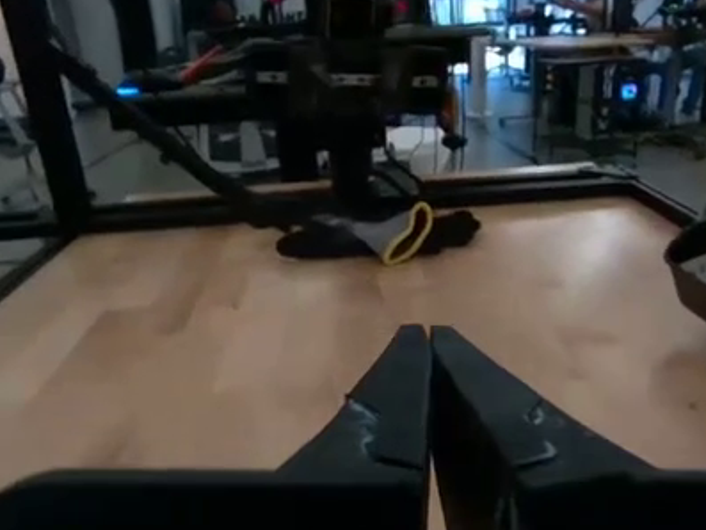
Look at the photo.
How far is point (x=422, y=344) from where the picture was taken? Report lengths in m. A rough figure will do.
0.10 metres

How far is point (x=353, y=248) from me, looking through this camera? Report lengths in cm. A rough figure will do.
62 centimetres

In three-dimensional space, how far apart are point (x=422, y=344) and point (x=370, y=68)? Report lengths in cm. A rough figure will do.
48 centimetres

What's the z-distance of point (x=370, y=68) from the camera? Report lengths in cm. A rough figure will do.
54 centimetres

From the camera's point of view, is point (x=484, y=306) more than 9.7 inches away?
Yep

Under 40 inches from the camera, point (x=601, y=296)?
Yep

